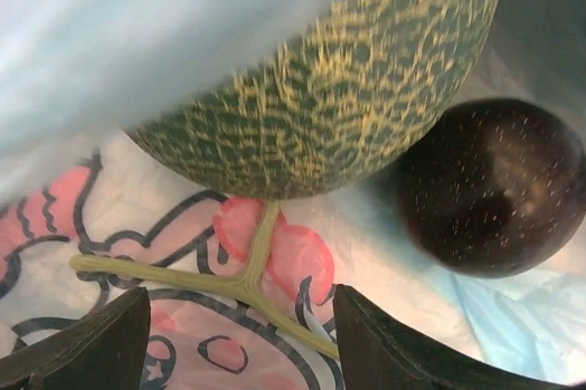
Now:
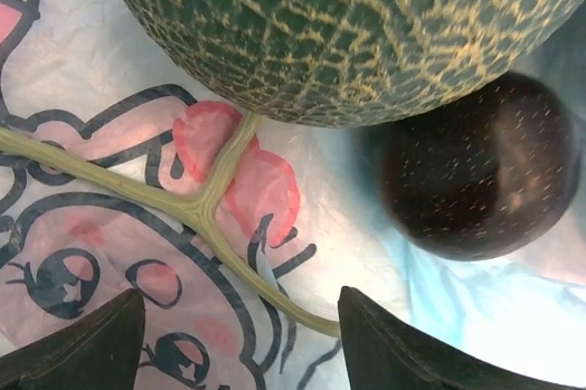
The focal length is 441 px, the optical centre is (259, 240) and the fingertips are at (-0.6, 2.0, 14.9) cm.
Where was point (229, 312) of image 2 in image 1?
[292, 368]
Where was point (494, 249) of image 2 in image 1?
[528, 257]
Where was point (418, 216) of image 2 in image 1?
[442, 242]
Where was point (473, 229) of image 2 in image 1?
[495, 240]
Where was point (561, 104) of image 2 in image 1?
[542, 107]
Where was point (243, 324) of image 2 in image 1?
[306, 377]
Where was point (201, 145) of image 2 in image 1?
[239, 232]
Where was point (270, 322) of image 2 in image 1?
[330, 371]
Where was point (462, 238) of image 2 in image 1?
[489, 251]
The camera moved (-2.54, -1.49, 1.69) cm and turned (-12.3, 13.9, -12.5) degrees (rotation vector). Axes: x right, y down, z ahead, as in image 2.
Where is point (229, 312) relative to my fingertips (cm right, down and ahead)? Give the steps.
Match in image 1: (292, 368)
Lens distortion: small
Without the rotation = (292, 368) rotated by (12.3, -13.9, 12.5) degrees = (168, 264)
Disparity in x = 168 - 229 = -61 px
Pixels from centre = 168 - 259 = -91 px
Depth = (focal length * move right - pixels from centre * move ahead) / disparity = (441 * (-2.54) - (-91) * 1.69) / (-61) = (-1120.14 - (-153.79)) / (-61) = -966.35 / (-61) = 15.8 cm
Right of the camera = (x - centre x) * depth / focal length = (229 - 259) * 15.8 / 441 = -1.1 cm
Down from the camera = (y - centre y) * depth / focal length = (312 - 240) * 15.8 / 441 = 2.6 cm
From the fingertips = (right, down, depth) - fingertips = (-1.1, 2.6, 15.8) - (-0.6, 2.0, 14.9) = (-0.5, 0.6, 0.9) cm
Would the fingertips close on that exact spot? maybe
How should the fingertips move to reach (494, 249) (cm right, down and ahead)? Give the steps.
Match in image 1: (528, 257)
Lens distortion: small
Without the rotation = (528, 257) rotated by (12.3, -13.9, 12.5) degrees = (400, 207)
Disparity in x = 400 - 494 = -94 px
Pixels from centre = 400 - 259 = 141 px
Depth = (focal length * move right - pixels from centre * move ahead) / disparity = (441 * (-2.54) - 141 * 1.69) / (-94) = (-1120.14 - 238.29) / (-94) = -1358.43 / (-94) = 14.5 cm
Right of the camera = (x - centre x) * depth / focal length = (494 - 259) * 14.5 / 441 = 7.7 cm
Down from the camera = (y - centre y) * depth / focal length = (249 - 240) * 14.5 / 441 = 0.3 cm
From the fingertips = (right, down, depth) - fingertips = (7.7, 0.3, 14.5) - (-0.6, 2.0, 14.9) = (8.3, -1.7, -0.4) cm
Would the fingertips close on that exact spot? no
